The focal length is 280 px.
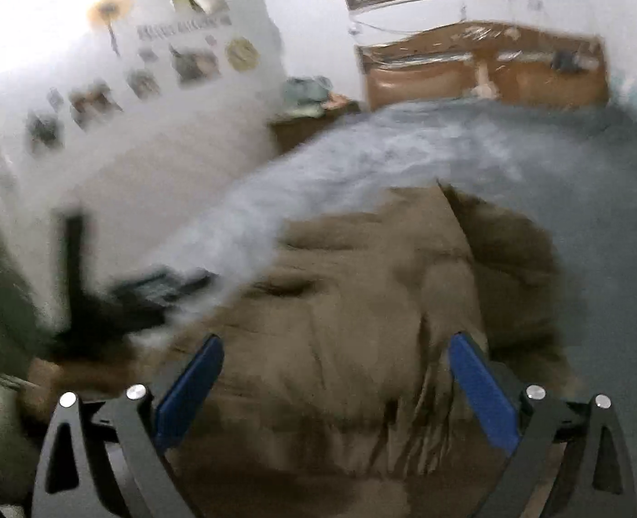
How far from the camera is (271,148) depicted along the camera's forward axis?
201.6 cm

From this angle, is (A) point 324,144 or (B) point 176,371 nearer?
(B) point 176,371

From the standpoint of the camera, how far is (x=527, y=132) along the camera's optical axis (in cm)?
81.5

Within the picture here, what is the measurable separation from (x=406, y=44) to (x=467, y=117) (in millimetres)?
826

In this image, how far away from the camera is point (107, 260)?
4.007 feet

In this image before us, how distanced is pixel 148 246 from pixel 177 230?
207 mm

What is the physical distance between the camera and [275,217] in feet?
2.418

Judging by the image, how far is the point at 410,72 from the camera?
1.425 m

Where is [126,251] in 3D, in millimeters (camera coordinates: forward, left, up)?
(1310, 1082, 35)

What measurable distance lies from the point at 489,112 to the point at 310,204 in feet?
3.405

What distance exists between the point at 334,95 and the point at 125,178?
1.560 metres

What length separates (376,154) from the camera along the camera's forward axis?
93.9 centimetres

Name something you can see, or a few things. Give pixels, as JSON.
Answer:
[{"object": "jacket", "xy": [335, 317]}]

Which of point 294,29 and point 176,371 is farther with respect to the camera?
point 294,29

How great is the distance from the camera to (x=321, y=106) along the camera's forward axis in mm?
1694

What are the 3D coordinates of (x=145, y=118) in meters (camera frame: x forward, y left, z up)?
(1.238, 1.012, 0.794)

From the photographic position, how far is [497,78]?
1120mm
